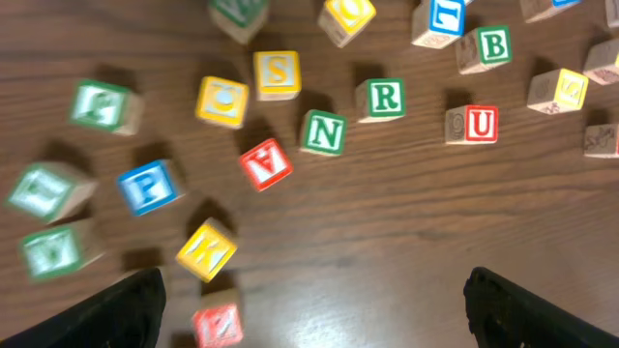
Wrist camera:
Q1. Would nudging the camera rightward bring the green-topped cube near (108, 107) closer to the middle of the view?
A1. no

Q2. Hauling the yellow-topped cube near (224, 95) over to the green-topped cube near (108, 107), which side of the yellow-topped cube near (224, 95) is the leading side, left or right?
A2. left

